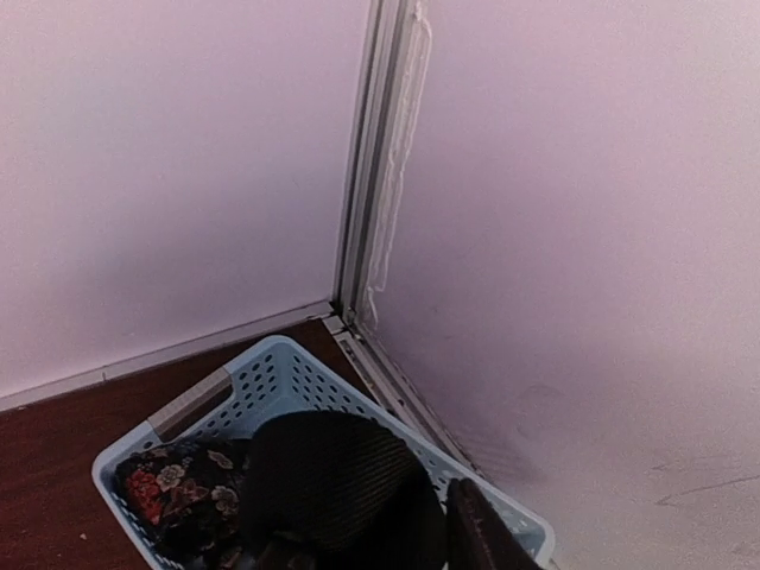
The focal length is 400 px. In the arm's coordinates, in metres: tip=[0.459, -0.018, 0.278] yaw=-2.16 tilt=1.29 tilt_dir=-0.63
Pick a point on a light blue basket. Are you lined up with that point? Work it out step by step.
Light blue basket: at (276, 379)
Spot straight below the gripper: (391, 498)
Offset right in the picture ≈ -0.081 m
Offset up in the picture ≈ 0.193 m
Picture right, in the arm's axes = (cos(yaw), sin(yaw)) = (cos(-2.16), sin(-2.16)) = (-0.556, -0.831)
Picture up, in the arm's axes = (-sin(yaw), cos(yaw)) = (0.831, -0.556)
Move = offset right × picture right + offset up × picture up = -0.081 × (-0.556, -0.831) + 0.193 × (0.831, -0.556) = (0.205, -0.040) m
New position = tip + move = (0.459, -0.018) + (0.205, -0.040) = (0.664, -0.058) m
Length of the move = √(0.205² + (-0.040)²) = 0.209 m
Lined up (within 0.02 m)? 0.209 ≥ 0.02, so no
